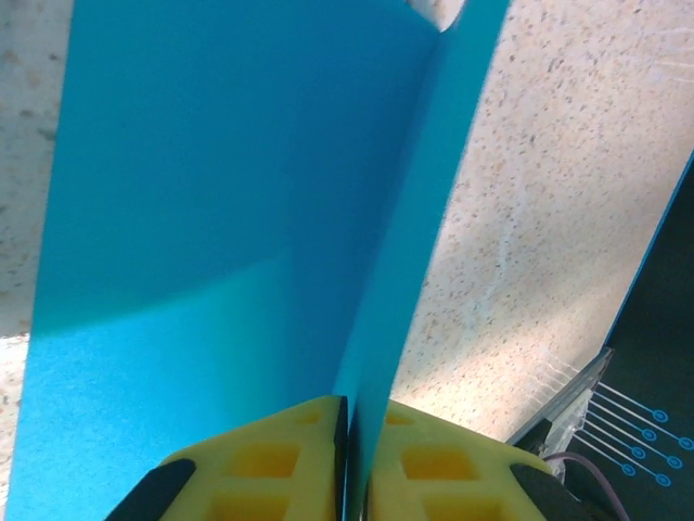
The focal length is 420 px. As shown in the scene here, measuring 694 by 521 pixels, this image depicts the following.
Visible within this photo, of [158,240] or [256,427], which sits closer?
[256,427]

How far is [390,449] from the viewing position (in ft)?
0.215

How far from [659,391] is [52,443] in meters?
0.715

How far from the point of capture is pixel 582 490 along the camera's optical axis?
26.10 inches

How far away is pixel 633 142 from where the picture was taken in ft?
1.012

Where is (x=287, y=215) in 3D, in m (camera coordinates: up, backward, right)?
(0.013, -0.120, -0.017)

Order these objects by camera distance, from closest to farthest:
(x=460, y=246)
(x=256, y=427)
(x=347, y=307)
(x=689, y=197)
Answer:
1. (x=256, y=427)
2. (x=347, y=307)
3. (x=460, y=246)
4. (x=689, y=197)

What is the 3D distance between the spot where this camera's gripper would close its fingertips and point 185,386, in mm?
54

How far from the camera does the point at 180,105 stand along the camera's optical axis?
89 mm

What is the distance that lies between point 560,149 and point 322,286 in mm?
165

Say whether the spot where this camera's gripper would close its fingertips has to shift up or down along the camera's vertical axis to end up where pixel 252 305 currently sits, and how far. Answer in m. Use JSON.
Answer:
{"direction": "up", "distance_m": 0.021}

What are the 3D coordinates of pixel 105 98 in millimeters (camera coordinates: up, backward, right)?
(31, -80, -46)

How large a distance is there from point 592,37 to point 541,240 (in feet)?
0.370

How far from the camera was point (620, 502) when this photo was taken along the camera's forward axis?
660 mm

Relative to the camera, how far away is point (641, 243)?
472 millimetres

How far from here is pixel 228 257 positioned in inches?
4.41

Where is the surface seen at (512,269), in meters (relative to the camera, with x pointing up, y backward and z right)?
(-0.006, -0.248, 0.097)

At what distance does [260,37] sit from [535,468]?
99 mm

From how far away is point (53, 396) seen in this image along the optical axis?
9.6 cm

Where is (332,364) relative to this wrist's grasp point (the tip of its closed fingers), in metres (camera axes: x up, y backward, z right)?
(-0.005, -0.068, -0.007)

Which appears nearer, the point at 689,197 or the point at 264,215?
the point at 264,215

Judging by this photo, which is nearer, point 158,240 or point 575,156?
point 158,240

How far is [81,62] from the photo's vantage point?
75 millimetres

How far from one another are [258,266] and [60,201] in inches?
2.01

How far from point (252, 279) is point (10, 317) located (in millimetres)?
55

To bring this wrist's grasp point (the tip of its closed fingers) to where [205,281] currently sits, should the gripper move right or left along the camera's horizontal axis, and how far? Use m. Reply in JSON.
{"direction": "left", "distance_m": 0.038}

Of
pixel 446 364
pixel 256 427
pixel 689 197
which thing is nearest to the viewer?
pixel 256 427
